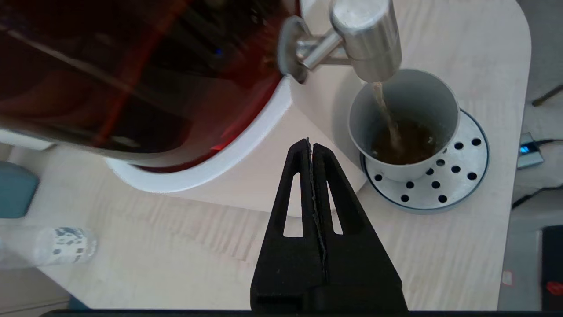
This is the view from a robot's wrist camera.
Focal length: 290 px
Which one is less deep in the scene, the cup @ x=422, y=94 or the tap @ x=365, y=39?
the tap

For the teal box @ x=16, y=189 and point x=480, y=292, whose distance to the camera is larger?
the teal box @ x=16, y=189

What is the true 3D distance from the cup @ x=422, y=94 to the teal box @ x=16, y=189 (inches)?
36.9 inches

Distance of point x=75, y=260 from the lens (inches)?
21.3 inches

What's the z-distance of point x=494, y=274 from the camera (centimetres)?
28.1 centimetres

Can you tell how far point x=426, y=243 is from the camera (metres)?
0.313 metres

